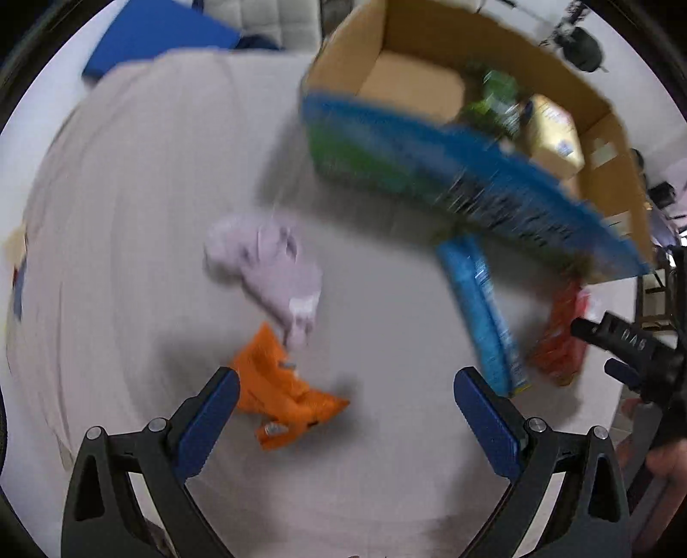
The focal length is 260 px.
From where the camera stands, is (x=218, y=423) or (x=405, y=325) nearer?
(x=218, y=423)

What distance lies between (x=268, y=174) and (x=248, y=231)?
6.1cm

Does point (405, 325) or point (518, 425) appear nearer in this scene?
point (518, 425)

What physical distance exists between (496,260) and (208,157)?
1.032 ft

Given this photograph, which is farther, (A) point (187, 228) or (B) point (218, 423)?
(A) point (187, 228)

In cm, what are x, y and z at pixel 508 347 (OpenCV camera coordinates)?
(14.8, 5.1, 20.0)

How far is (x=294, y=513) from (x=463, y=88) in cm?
52.6

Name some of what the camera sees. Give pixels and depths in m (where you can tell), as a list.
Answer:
- lilac cloth [275, 271]: 0.219 m
- cloth-covered table [129, 192]: 0.227 m
- cardboard box [609, 141]

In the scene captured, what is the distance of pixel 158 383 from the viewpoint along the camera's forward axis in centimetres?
20.2

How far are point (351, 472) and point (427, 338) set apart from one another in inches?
5.52

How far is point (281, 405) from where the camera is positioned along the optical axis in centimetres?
18.2

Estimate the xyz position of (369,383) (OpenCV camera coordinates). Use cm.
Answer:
(2.1, 7.7, 21.0)

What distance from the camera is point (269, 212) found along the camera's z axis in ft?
0.741

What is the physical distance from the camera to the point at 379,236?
0.737ft

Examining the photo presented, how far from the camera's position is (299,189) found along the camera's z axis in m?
0.229

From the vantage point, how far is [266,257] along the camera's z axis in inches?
8.67

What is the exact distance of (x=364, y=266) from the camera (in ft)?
0.727

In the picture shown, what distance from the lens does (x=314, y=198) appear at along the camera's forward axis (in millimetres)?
228
